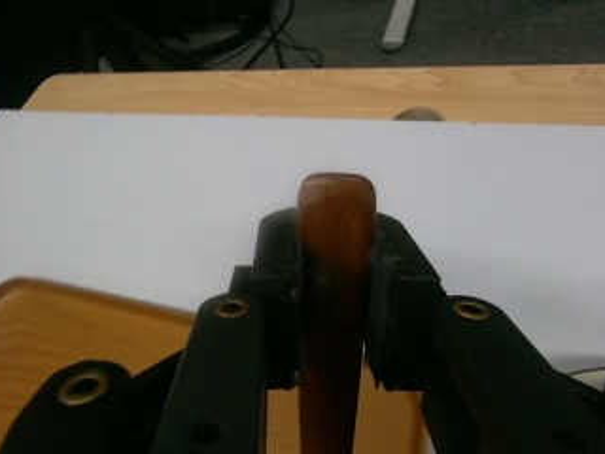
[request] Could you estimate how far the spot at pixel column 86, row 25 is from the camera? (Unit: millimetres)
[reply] roughly 1392 mm
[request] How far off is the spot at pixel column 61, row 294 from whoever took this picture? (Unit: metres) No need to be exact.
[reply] roughly 0.35 m
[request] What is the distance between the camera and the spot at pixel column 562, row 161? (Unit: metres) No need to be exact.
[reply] roughly 0.32 m
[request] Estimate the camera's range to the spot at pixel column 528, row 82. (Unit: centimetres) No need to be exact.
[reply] roughly 40 cm
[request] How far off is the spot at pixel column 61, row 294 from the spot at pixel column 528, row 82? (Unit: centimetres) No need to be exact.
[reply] roughly 47 cm
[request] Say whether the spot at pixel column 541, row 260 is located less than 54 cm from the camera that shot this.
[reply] yep
